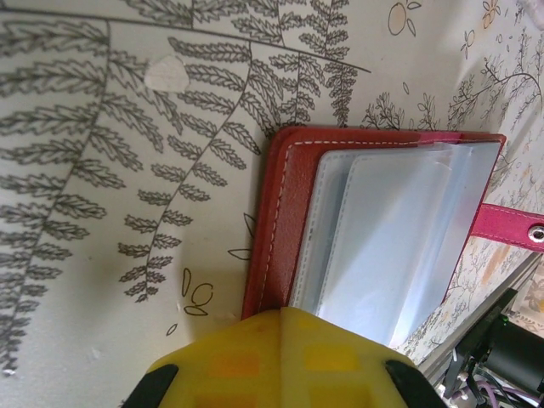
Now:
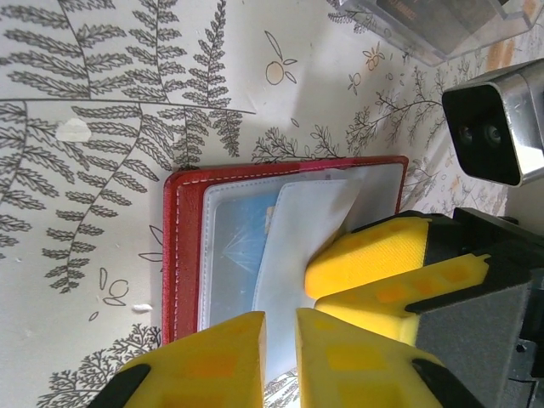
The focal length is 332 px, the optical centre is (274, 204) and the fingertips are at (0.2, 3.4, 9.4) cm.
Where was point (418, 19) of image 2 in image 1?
out of view
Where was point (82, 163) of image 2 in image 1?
[174, 124]
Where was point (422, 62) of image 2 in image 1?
[532, 23]
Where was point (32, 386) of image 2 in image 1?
out of view
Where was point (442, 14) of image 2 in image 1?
out of view
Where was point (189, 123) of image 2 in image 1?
[301, 77]
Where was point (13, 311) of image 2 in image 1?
[79, 327]
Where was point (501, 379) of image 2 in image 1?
out of view
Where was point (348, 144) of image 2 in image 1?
[448, 121]
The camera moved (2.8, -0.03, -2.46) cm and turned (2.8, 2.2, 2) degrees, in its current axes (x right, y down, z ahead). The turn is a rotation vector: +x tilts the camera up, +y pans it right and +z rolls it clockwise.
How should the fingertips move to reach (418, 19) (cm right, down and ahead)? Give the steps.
In image 1: out of view, so can't triangulate
Depth ≈ 15.1 cm
Right of the camera = (x − centre x) × depth / focal length = (418 − 274) × 15.1 / 332 = 6.5 cm
Down from the camera = (y − centre y) × depth / focal length = (19 − 204) × 15.1 / 332 = -8.4 cm
Offset = (right, down, depth) − fingertips = (6.5, -8.4, 15.1) − (0.2, 3.4, 9.4) = (6.3, -11.8, 5.7) cm
Between the fingers? no
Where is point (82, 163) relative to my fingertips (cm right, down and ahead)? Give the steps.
In image 1: (174, 124)
Lens distortion: small
Without the rotation = (174, 124) rotated by (-2.8, -2.2, -2) degrees = (159, 144)
Disparity in x = 159 − 82 = 77 px
Pixels from centre = 159 − 274 = -115 px
Depth = (focal length × move right − pixels from centre × move ahead) / disparity = (332 × 2.8 − (-115) × (-2.46)) / 77 = (929.6 − 282.9) / 77 = 646.7 / 77 = 8.4 cm
Right of the camera = (x − centre x) × depth / focal length = (82 − 274) × 8.4 / 332 = -4.9 cm
Down from the camera = (y − centre y) × depth / focal length = (163 − 204) × 8.4 / 332 = -1.0 cm
Offset = (right, down, depth) − fingertips = (-4.9, -1.0, 8.4) − (0.2, 3.4, 9.4) = (-5.1, -4.4, -1.0) cm
Between the fingers? no
